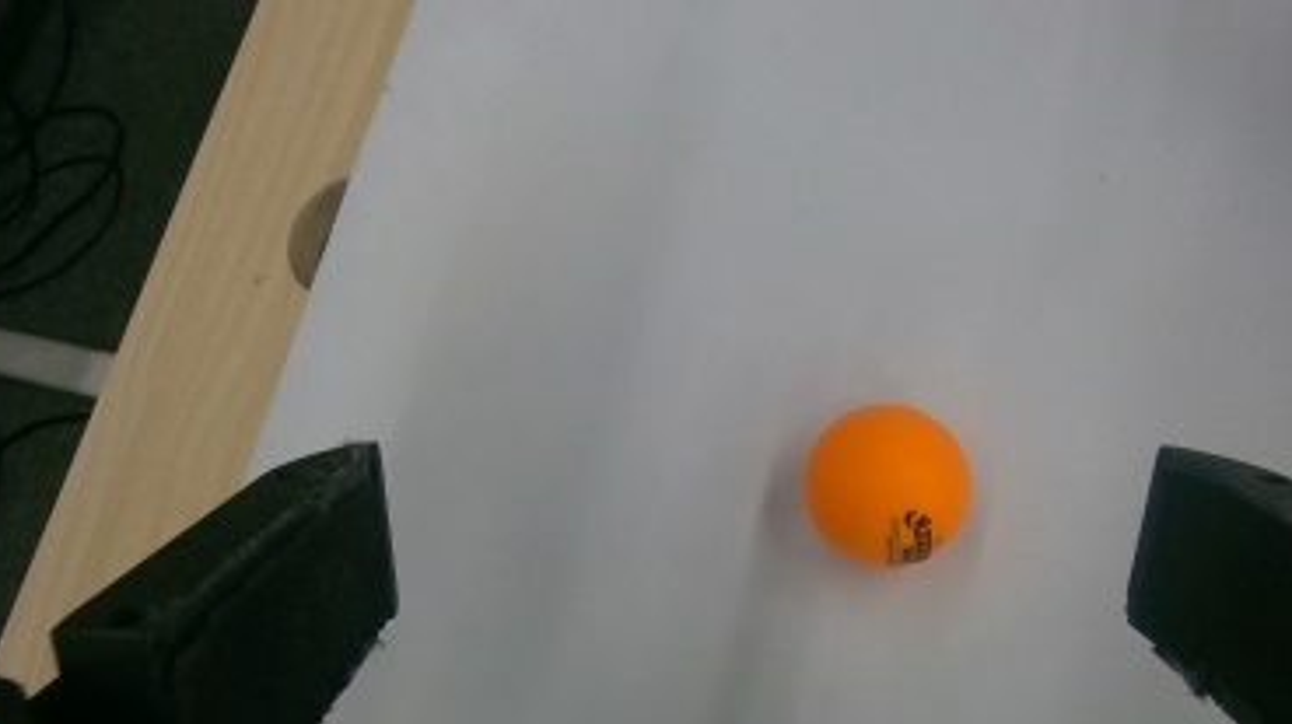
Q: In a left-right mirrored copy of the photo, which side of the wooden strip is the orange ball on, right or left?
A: left
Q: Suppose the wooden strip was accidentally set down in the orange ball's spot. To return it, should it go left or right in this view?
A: left
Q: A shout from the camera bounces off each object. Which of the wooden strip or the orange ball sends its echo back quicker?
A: the orange ball
